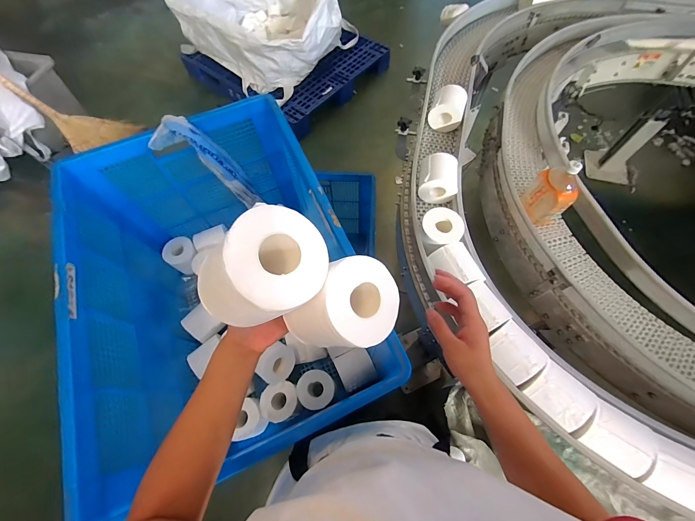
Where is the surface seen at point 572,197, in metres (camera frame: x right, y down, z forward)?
(0.582, -0.162, 0.778)

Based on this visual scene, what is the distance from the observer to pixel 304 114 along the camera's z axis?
2.06 m

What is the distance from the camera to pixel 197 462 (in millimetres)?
349

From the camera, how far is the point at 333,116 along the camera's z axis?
2.26m

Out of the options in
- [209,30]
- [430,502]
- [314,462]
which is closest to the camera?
[430,502]

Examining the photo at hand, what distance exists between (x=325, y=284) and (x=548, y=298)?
0.79 metres

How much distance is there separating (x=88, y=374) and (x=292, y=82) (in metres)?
2.12

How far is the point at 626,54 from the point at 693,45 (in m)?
0.19

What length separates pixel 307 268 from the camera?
0.30 metres

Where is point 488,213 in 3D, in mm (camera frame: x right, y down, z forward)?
(477, -161, 1021)

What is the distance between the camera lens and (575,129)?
2.07 metres

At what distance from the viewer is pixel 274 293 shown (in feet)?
0.91

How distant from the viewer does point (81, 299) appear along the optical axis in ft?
2.02

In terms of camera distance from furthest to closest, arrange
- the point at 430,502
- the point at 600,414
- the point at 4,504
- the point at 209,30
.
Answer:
the point at 209,30 > the point at 4,504 > the point at 600,414 > the point at 430,502

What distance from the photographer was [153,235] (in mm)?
1023

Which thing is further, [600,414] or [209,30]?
[209,30]

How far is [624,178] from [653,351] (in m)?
1.69

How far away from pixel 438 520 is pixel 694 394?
814mm

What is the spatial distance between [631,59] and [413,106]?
0.94m

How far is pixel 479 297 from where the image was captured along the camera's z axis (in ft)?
2.23

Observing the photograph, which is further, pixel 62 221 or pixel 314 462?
pixel 62 221

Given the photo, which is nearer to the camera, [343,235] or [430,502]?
[430,502]

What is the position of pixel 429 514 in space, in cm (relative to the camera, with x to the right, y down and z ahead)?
(6.3, 19.5, 23.1)
